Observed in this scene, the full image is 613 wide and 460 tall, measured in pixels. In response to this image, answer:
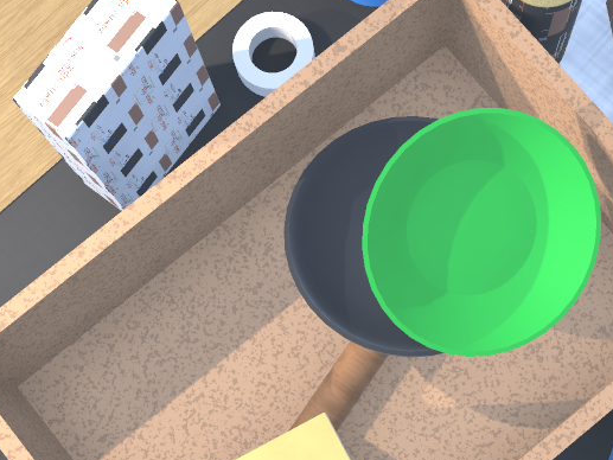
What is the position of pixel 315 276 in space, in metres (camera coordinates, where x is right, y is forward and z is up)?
(0.006, 0.839, -0.028)

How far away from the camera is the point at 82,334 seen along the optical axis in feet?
2.928

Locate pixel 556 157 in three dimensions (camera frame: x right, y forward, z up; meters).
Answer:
(0.141, 0.780, 0.041)

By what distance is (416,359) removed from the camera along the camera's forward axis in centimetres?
87.5

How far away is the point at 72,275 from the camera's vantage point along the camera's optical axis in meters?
0.783

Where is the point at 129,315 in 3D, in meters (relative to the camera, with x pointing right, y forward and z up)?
(-0.114, 0.894, -0.056)

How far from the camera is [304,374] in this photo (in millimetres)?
878

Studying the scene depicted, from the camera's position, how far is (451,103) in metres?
0.911

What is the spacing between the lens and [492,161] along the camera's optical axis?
78.7 centimetres

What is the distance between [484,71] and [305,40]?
0.120m

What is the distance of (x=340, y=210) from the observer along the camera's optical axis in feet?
2.829

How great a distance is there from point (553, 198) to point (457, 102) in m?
0.142

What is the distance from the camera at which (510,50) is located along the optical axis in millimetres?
809

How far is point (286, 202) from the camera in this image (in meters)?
0.904
